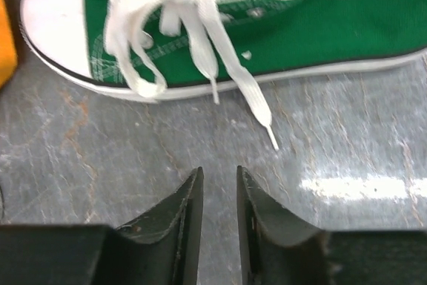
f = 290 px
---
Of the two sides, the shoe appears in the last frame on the right.
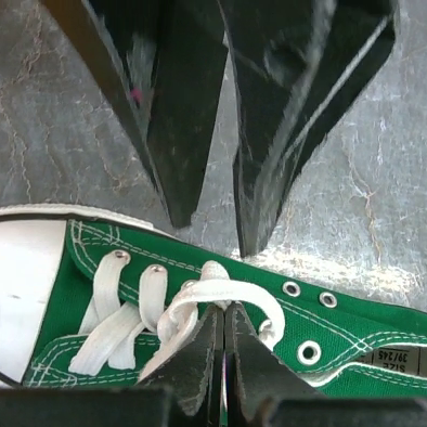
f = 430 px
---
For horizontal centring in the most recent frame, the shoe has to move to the right.
